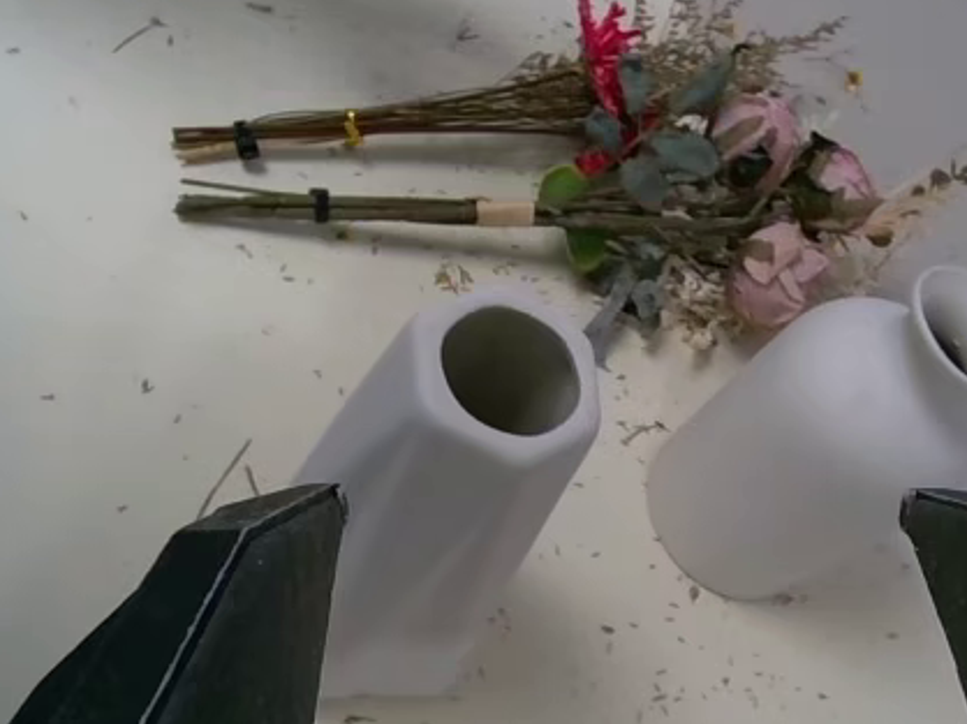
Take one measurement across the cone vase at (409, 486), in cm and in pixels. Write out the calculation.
True size ≈ 5.5 cm
Opposite edges: (322, 436), (526, 554)
Size in the image = √((526 − 322)² + (554 − 436)²) = 236 px
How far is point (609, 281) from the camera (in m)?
0.395
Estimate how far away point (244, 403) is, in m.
0.311
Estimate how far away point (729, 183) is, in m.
0.389
